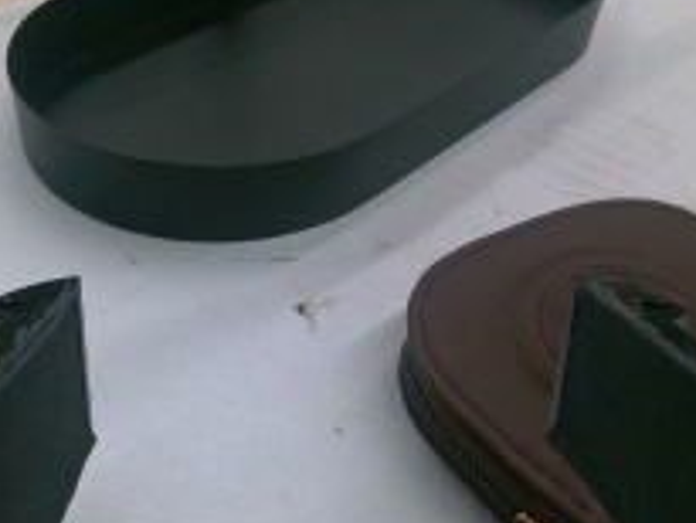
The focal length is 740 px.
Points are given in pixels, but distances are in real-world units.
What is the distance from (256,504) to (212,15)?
25.7 cm

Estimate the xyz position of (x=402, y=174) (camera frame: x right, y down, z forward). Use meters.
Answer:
(0.019, -0.031, 0.275)

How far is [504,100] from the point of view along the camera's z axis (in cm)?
31.3

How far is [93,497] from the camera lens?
169mm

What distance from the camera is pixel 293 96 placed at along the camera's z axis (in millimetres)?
312

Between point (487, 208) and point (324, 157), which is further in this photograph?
point (487, 208)

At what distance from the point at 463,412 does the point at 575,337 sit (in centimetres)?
6.6

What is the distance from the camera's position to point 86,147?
0.742 feet

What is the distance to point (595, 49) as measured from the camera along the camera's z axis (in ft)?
1.214

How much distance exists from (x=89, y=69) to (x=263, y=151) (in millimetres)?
93

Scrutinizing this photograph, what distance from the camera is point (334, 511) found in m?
0.175

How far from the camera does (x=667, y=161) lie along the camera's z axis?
0.993 feet

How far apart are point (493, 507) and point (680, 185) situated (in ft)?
0.560

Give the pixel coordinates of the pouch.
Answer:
(558, 283)

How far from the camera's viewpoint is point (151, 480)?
17.4cm

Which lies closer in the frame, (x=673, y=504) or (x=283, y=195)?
(x=673, y=504)

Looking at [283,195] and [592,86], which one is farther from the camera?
[592,86]

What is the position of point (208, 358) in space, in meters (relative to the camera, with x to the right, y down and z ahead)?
(-0.040, 0.027, 0.205)
